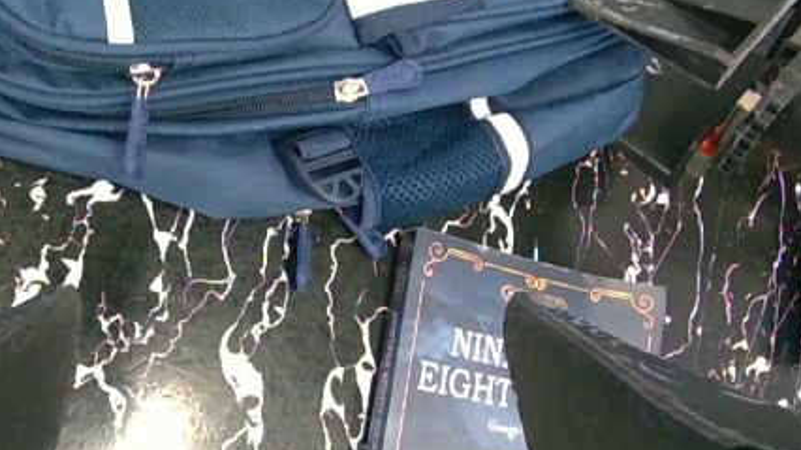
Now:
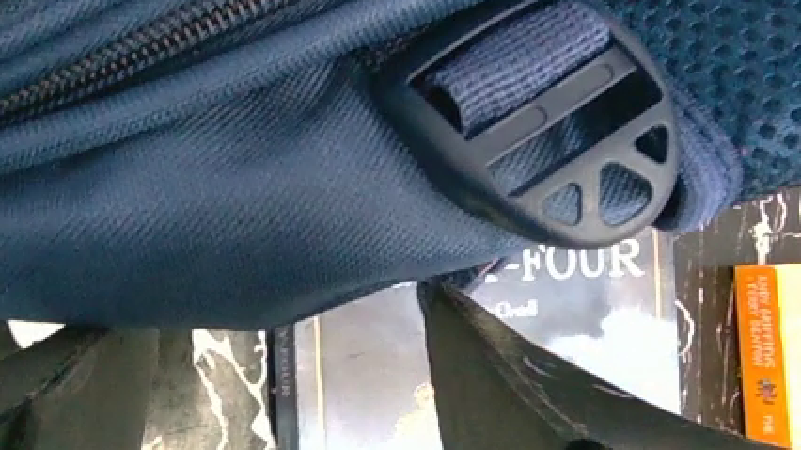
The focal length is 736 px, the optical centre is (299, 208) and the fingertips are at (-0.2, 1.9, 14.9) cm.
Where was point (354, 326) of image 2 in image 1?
[425, 415]
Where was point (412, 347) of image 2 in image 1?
[460, 439]
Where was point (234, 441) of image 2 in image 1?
out of view
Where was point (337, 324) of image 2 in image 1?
[414, 411]
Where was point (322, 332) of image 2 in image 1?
[405, 414]
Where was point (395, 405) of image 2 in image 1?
out of view
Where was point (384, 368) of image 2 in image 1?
[440, 449]
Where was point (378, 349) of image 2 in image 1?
[439, 434]
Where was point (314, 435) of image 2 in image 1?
out of view
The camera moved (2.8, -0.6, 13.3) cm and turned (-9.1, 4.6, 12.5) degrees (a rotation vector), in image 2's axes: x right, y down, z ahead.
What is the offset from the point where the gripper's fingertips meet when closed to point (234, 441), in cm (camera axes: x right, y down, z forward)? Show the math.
In image 1: out of view, so can't triangulate
Estimated depth ≈ 22.5 cm
Right of the camera = (x - centre x) · depth / focal length = (234 - 299) · 22.5 / 736 = -2.0 cm
Down from the camera = (y - centre y) · depth / focal length = (441 - 208) · 22.5 / 736 = 7.1 cm
From the fingertips = (right, down, depth) - fingertips = (-2.0, 7.1, 22.5) - (-0.2, 1.9, 14.9) = (-1.8, 5.2, 7.6) cm
Is that point where the fingertips would close? no
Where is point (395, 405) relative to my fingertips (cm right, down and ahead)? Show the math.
In image 1: out of view, so can't triangulate
Estimated depth ≈ 23.2 cm
Right of the camera = (x - centre x) · depth / focal length = (395 - 299) · 23.2 / 736 = 3.0 cm
Down from the camera = (y - centre y) · depth / focal length = (405 - 208) · 23.2 / 736 = 6.2 cm
From the fingertips = (right, down, depth) - fingertips = (3.0, 6.2, 23.2) - (-0.2, 1.9, 14.9) = (3.2, 4.3, 8.3) cm
Is that point where the fingertips would close? no
